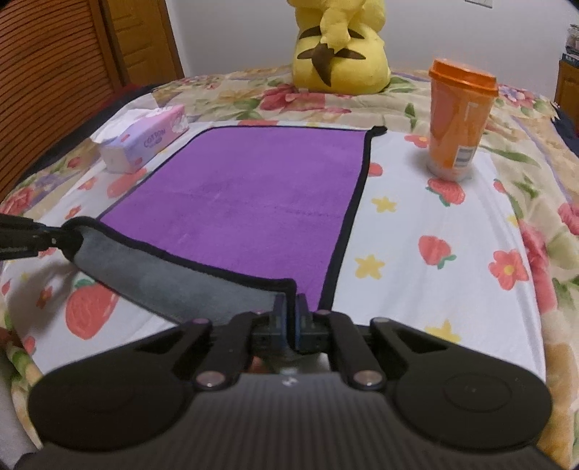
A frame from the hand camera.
What depth would a depth sensor at the camera report for point column 336, row 332? Measure in mm. A rough figure will do. Number only.
82
What depth would a depth sensor at the camera report for point column 115, row 341? Measure in mm. A rough figure will do. Number only.
179
What depth would a depth sensor at the camera report for point column 364, row 133? Measure in mm. A rough figure will do. Number only.
362
What depth would a depth sensor at the camera report for point column 185, row 122? Measure in mm. A rough figure will do. Number only.
458
What depth would a depth sensor at the camera report for point column 405, row 251? Measure in mm. A rough figure will do. Number only.
215
What depth would a depth sensor at the camera report for point column 395, row 291? Measure in mm. A rough figure will do. Number only.
190
Report the point-to-point distance between point column 395, row 291 and point column 405, row 251. Measure in mm. A rough figure will do. Number only.
43
